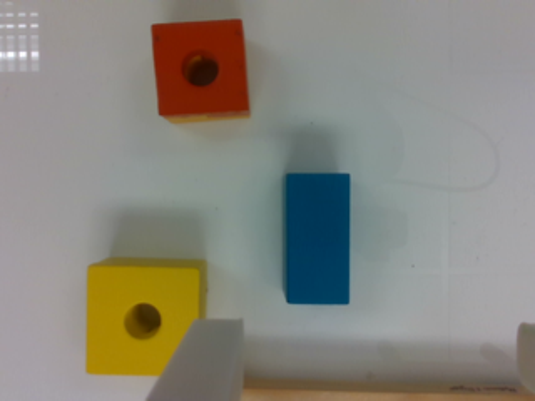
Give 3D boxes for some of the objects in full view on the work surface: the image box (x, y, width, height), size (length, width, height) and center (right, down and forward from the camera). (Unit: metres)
- red cube: [152, 20, 97, 104], [0.042, 0.040, 0.029], [-0.029, -0.058, 0.240] m
- yellow block: [87, 257, 119, 119], [0.051, 0.049, 0.029], [-0.054, 0.052, 0.245] m

